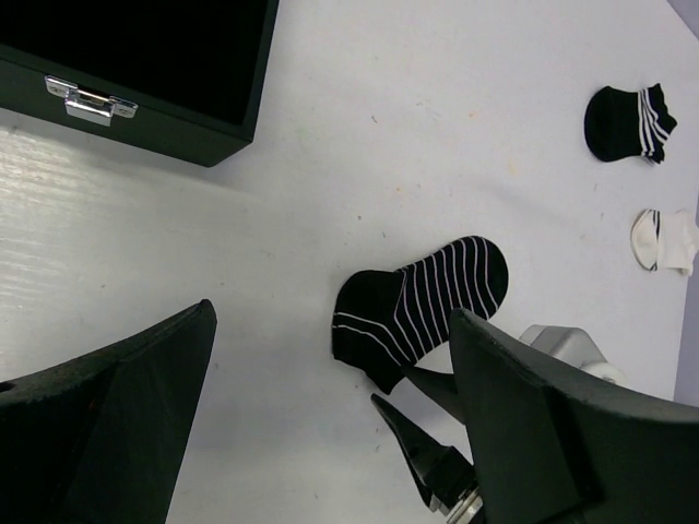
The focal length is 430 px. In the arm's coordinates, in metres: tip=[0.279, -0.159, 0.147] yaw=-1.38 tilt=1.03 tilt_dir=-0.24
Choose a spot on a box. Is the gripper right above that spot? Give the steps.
Box: pixel (158, 76)
Where the gripper would land: (213, 293)
Gap right in the picture ≈ -0.037 m
Gap up in the picture ≈ 0.119 m
Picture right, in the arm's axes = (cos(yaw), sin(yaw)) = (cos(-1.38), sin(-1.38)) = (0.190, -0.982)
Picture up, in the arm's axes = (-sin(yaw), cos(yaw)) = (0.982, 0.190)
Move = gap right × picture right + gap up × picture up = -0.037 × (0.190, -0.982) + 0.119 × (0.982, 0.190) = (0.110, 0.059) m
Target = tip + move = (0.279, -0.159) + (0.110, 0.059) = (0.389, -0.100) m
Length of the move = √(0.110² + 0.059²) = 0.125 m
Lined up (within 0.02 m)? 0.125 ≥ 0.02, so no
